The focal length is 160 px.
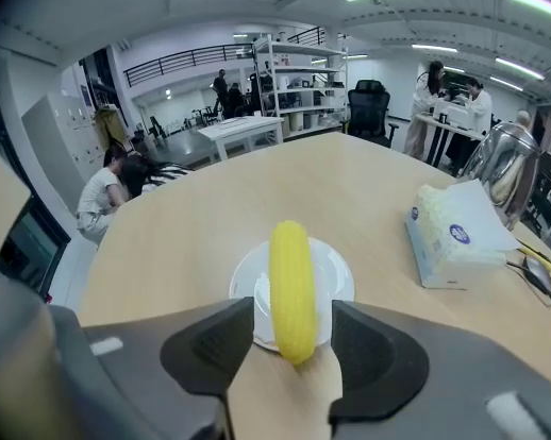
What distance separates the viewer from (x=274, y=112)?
266.0cm

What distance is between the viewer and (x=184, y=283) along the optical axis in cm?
22.0

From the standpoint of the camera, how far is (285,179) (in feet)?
1.310

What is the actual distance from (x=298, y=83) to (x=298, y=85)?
0.042m

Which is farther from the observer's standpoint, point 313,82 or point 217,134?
point 313,82

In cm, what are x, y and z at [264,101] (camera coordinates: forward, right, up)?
(289.0, -28.0, 243.9)

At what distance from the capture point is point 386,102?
1362 mm

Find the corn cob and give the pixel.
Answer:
(291, 280)

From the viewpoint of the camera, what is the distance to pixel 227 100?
3.593 m

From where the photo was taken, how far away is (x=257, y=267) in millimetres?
212

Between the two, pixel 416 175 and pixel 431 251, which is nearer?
pixel 431 251

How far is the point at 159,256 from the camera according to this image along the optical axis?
0.883ft

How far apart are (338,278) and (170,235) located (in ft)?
1.072

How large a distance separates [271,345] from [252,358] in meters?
0.028

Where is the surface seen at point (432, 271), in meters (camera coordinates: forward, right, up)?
(0.129, 0.178, -0.060)

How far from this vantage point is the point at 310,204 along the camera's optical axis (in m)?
0.308

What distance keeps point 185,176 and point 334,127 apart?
3.932 meters

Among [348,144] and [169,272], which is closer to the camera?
[169,272]
